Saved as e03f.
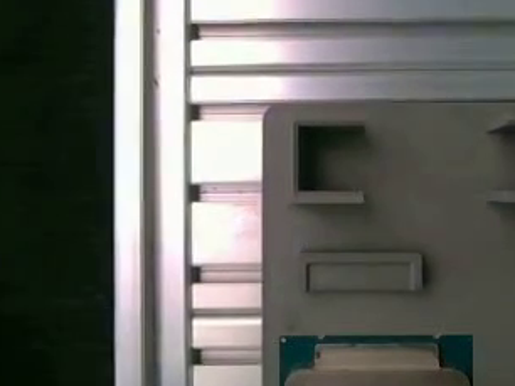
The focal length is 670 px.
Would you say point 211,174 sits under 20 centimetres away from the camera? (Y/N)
N.
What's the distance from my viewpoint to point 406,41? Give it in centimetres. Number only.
32.2
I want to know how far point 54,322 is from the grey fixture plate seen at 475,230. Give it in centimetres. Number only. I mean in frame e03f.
103.1
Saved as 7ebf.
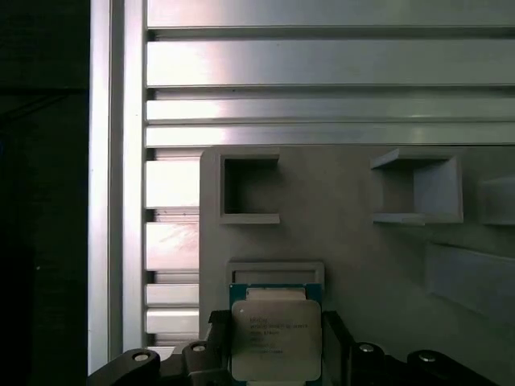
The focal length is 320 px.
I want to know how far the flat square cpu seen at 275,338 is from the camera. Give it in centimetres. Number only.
14.8
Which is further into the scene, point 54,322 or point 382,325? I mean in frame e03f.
point 54,322
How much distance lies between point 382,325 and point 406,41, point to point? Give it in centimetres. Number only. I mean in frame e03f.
13.9
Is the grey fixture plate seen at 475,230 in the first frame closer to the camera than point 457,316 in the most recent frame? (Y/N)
N.
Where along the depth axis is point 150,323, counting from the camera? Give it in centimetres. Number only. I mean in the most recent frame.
20.4
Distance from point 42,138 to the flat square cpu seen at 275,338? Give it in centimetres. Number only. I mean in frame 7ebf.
118.7
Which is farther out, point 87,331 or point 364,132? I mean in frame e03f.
point 87,331
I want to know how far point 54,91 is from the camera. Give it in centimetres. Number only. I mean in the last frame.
98.8
